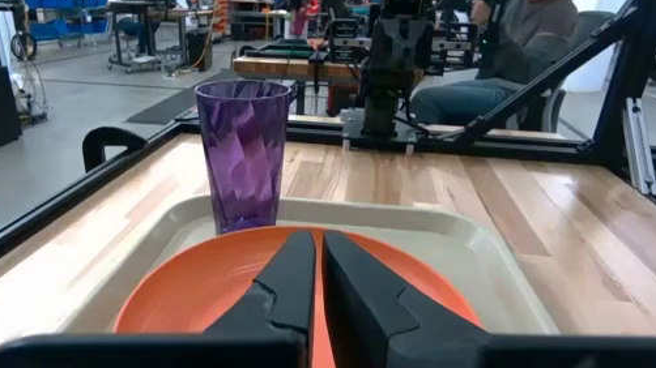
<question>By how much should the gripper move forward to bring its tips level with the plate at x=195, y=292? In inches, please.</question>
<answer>7.2 in</answer>
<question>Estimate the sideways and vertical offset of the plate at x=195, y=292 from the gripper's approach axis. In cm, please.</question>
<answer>left 8.4 cm, then down 14.1 cm</answer>
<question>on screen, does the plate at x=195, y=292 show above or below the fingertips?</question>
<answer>below</answer>
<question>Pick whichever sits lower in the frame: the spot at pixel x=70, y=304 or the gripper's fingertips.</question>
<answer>the spot at pixel x=70, y=304</answer>
